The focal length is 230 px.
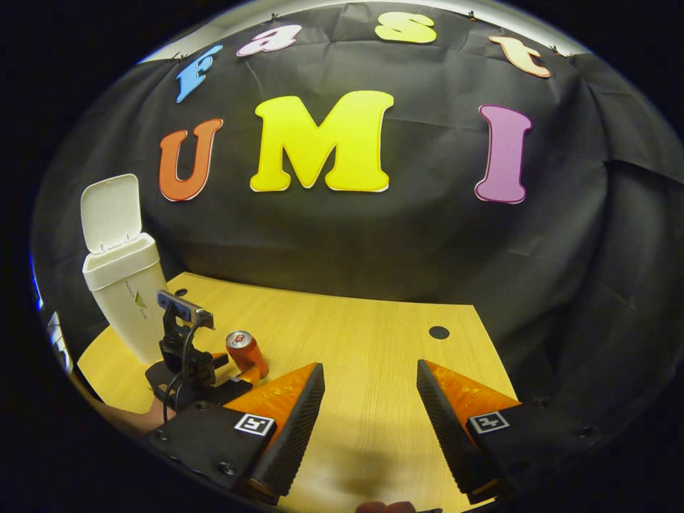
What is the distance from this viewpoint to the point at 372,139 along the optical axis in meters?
0.47

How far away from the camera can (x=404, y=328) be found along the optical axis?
1.848ft

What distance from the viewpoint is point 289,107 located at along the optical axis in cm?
46.5

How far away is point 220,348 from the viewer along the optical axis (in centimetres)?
45.5

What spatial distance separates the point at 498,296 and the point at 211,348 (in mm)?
835

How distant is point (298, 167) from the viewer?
1.696ft

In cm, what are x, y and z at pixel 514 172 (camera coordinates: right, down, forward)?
(42.5, -25.2, 42.4)

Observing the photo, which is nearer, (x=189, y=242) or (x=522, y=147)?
(x=522, y=147)

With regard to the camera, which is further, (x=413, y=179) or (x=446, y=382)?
(x=413, y=179)

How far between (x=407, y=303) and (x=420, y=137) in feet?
1.76

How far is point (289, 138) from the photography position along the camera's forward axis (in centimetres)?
49.3

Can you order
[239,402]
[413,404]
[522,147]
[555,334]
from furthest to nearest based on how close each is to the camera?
[555,334]
[522,147]
[413,404]
[239,402]

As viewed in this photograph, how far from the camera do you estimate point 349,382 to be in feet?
1.31

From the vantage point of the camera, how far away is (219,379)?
0.37m

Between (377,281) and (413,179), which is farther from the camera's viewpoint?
(377,281)

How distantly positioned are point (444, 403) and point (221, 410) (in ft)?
0.34

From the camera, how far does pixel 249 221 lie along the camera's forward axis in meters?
0.60

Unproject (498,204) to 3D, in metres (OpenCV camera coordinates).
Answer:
(0.390, -0.156, 0.469)

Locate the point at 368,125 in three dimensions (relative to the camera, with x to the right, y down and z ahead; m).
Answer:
(0.051, -0.352, 0.455)

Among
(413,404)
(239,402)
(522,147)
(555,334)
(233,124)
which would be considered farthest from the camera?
(555,334)

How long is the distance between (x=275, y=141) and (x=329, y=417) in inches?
27.38

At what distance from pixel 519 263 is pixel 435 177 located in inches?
15.15

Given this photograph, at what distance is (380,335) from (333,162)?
0.49 metres
